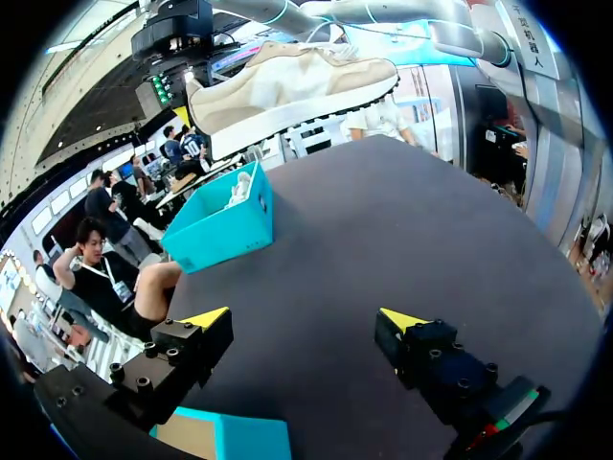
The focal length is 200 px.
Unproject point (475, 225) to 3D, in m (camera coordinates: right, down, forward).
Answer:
(0.376, -0.020, 0.329)

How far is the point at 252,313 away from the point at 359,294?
0.208 metres

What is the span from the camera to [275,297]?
1.262 ft

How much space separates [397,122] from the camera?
4.203 ft

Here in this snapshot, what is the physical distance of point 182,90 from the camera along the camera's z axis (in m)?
0.166

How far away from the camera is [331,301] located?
338 mm

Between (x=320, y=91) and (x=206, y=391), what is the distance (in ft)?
1.578

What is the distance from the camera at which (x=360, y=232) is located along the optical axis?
0.446 metres

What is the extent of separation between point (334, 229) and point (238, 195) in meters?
0.326

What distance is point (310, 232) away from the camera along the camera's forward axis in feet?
1.659

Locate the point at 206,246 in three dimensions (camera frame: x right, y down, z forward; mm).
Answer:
(-261, 32, 495)

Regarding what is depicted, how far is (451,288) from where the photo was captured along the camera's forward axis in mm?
264

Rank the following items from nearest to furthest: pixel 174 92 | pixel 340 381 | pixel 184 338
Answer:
pixel 184 338, pixel 174 92, pixel 340 381

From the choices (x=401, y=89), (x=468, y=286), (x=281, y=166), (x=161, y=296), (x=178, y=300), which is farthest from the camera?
(x=401, y=89)

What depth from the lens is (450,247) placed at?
322 mm

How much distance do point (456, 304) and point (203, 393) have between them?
0.458m

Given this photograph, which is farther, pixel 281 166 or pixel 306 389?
pixel 281 166

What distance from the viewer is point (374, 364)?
8.99 inches

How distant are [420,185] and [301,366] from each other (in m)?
0.538

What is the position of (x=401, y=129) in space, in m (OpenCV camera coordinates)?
(0.771, -0.831, 1.322)

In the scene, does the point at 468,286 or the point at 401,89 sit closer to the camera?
the point at 468,286

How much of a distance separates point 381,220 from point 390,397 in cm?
36.9

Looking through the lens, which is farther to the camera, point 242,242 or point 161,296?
point 161,296
